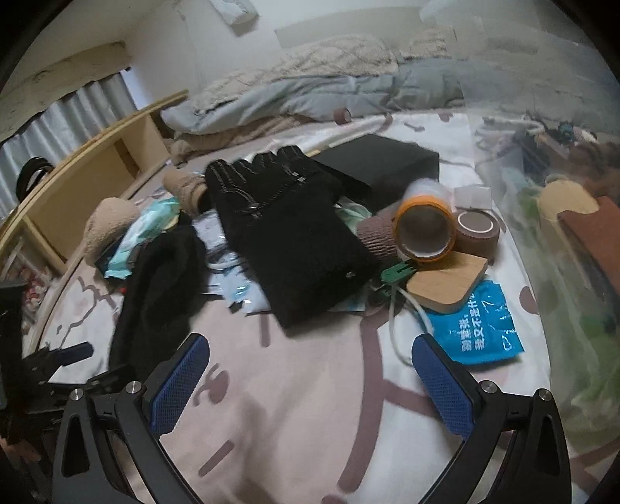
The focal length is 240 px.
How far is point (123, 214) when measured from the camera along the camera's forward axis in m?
0.314

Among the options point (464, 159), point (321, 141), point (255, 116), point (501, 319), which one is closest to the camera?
point (501, 319)

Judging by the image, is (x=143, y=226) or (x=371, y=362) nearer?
(x=371, y=362)

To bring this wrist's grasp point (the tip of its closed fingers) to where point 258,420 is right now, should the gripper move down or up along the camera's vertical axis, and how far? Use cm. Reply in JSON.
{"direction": "down", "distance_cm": 5.5}

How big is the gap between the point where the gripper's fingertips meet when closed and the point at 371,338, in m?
0.037

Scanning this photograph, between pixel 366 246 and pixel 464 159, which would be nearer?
pixel 366 246

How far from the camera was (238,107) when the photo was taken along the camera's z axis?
0.536 meters

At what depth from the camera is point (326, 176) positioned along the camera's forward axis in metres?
0.184

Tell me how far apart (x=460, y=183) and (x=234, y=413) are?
0.289m

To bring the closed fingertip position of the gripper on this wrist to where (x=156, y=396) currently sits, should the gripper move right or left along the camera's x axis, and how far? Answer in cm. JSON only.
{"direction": "left", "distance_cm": 5.3}

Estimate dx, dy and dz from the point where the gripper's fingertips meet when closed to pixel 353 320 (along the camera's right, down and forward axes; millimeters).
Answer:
(26, -3, 21)

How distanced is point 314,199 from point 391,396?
0.448 feet

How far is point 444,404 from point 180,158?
0.878m

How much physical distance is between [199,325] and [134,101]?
110.1 cm

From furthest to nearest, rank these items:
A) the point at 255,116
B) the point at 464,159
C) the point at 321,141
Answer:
the point at 255,116
the point at 321,141
the point at 464,159

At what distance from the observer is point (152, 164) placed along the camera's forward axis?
79.5 centimetres

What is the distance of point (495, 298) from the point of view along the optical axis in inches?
4.51

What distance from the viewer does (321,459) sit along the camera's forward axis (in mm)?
97

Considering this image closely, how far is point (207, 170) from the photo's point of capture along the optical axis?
0.841ft

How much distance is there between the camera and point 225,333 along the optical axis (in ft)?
0.569

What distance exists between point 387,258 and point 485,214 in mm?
89

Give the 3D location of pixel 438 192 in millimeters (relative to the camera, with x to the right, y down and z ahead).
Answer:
(96, -57, 158)

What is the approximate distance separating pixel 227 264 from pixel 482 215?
0.218m

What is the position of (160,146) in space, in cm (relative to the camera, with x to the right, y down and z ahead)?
(-61.4, -49.4, 75.2)

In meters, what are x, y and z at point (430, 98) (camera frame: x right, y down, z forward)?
(0.299, -0.423, 0.441)

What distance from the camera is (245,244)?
18.1 cm

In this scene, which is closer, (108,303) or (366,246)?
(366,246)
